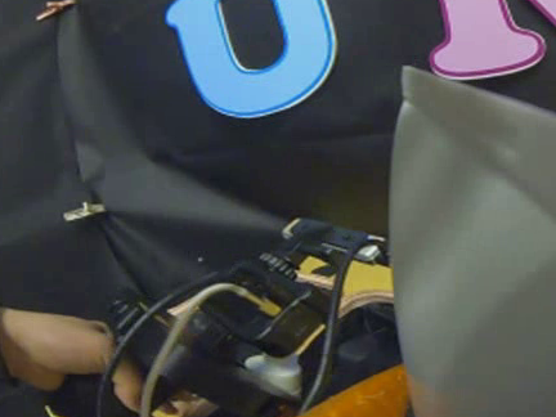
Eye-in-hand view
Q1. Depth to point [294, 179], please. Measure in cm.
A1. Point [294, 179] sits about 67.8 centimetres away.

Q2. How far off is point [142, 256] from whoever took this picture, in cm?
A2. 92.6 centimetres, roughly.

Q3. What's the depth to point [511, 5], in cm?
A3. It's roughly 29.2 centimetres from the lens.

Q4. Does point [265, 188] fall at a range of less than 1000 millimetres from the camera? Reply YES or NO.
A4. YES

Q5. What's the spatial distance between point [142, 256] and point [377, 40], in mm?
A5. They're about 738 millimetres apart.

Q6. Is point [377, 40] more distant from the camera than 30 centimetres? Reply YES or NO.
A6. YES

